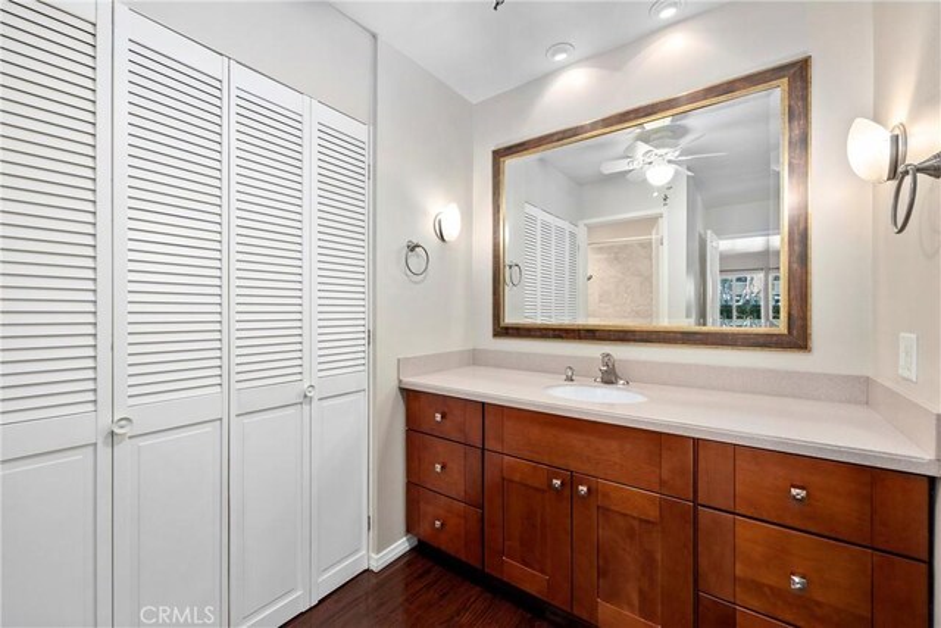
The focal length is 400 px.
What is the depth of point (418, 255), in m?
2.137
